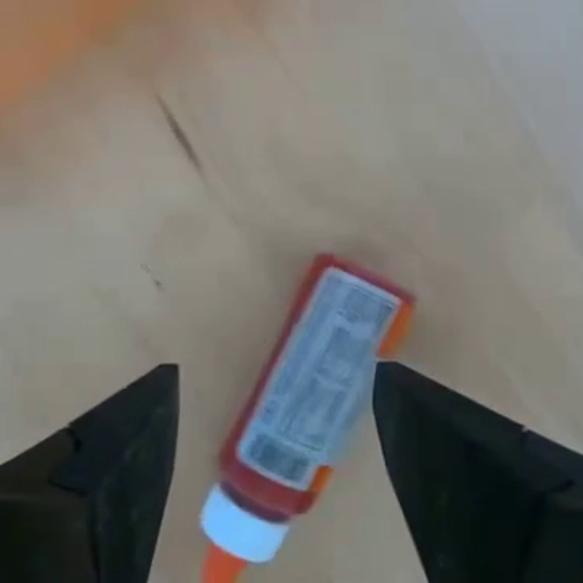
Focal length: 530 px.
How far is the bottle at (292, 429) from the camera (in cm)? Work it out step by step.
Actual span: about 3.0 cm
Opposite edges: (246, 406), (340, 453)
Span in pixels = sqrt((340 - 246)^2 + (453 - 406)^2) = 105 px
Depth = focal length * actual span / span in pixels = 530 * 3.0 / 105 = 15.1 cm
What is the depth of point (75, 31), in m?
0.180
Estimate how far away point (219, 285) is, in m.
0.182
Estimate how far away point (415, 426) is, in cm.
8.4
